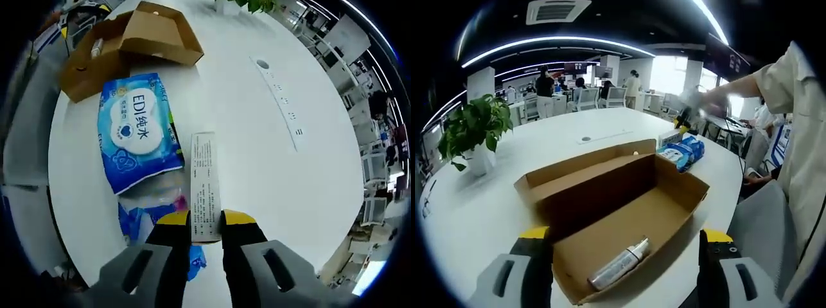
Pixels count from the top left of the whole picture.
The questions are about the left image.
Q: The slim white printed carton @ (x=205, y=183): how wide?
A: About 0.027 metres.
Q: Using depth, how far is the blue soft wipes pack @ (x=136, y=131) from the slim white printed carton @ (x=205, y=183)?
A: About 0.112 metres.
